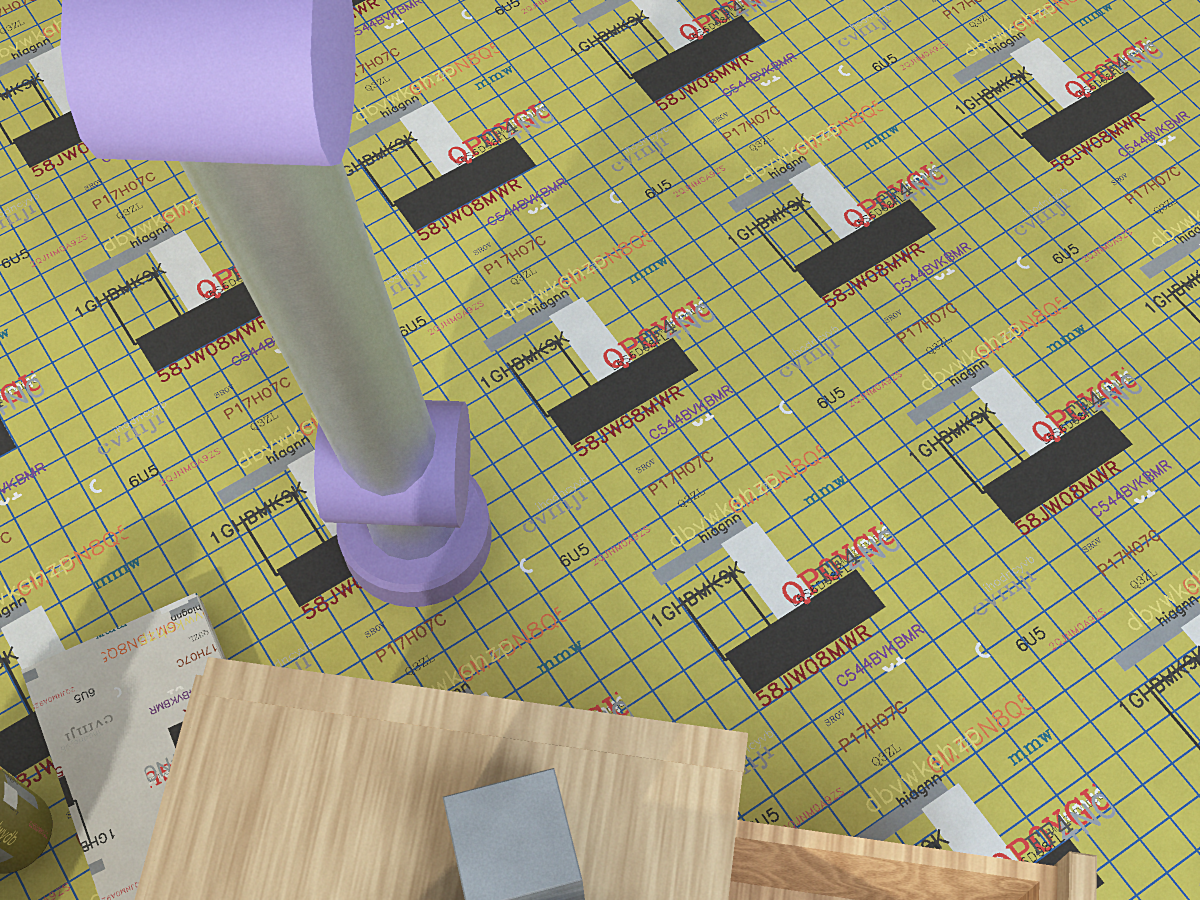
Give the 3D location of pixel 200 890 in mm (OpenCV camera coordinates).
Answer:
(-173, 190, 693)

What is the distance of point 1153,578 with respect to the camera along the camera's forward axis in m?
1.077

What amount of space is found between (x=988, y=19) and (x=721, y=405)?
0.418 meters

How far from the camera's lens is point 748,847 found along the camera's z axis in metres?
0.758

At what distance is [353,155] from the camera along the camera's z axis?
1.244 m

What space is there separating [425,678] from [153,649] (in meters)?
0.178

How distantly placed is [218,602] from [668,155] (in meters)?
0.480

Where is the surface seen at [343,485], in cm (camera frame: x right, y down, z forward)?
(-15.3, 2.1, 95.6)

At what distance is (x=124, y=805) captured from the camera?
1001 mm

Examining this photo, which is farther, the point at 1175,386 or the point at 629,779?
the point at 1175,386

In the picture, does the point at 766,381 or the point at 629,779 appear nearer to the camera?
the point at 629,779

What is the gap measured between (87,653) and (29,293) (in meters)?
0.302

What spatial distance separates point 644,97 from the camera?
1.264m

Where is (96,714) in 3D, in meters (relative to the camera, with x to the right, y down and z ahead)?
(-0.323, 0.169, 1.028)

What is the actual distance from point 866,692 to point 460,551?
0.281m

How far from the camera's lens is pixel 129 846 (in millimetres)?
990

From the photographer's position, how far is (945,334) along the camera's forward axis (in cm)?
116.4

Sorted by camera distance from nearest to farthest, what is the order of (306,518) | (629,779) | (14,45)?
1. (629,779)
2. (306,518)
3. (14,45)

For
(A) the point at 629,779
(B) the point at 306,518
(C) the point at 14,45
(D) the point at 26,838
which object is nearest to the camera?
(A) the point at 629,779

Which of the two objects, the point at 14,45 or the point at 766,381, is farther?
the point at 14,45

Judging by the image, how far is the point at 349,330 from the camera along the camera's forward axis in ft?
2.431

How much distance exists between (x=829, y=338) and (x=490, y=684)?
0.353 m

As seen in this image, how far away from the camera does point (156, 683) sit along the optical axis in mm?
1036
